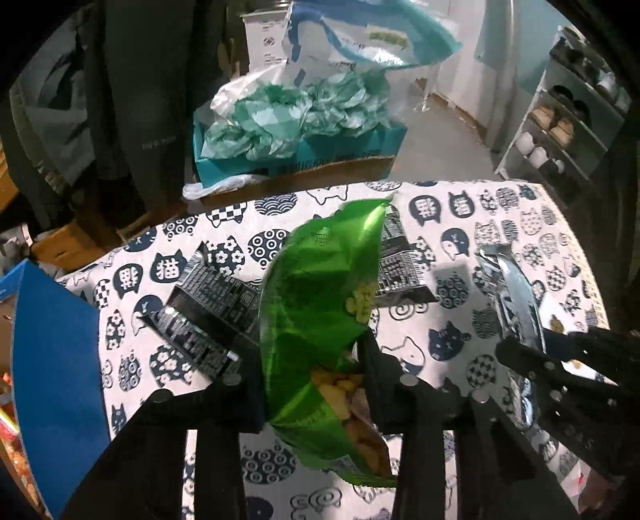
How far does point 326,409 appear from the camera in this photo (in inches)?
3.23

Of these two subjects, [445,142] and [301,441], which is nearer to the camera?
[301,441]

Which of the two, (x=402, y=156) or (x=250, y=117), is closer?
(x=250, y=117)

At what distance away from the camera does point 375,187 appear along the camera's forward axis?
233 mm

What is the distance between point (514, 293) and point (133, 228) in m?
0.797

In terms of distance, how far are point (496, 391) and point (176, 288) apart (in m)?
0.278

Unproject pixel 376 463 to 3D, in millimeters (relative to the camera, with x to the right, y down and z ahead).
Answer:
(24, 81, 77)

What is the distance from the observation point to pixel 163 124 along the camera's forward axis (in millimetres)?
222

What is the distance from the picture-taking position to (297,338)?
0.287 ft

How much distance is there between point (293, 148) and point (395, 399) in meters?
0.266

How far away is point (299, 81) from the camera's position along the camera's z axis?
35.4 centimetres

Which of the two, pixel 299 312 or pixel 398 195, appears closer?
pixel 299 312

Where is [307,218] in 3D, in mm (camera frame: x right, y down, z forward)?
(-10, -47, 219)

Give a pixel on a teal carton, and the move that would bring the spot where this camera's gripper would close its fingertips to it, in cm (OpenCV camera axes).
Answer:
(304, 156), offset (-2.0, -19.8, 19.7)

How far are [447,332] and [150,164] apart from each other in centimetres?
38.8

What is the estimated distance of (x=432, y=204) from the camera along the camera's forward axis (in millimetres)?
231

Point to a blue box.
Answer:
(56, 360)

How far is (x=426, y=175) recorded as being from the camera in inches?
33.27

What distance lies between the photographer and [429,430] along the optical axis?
5.3 centimetres
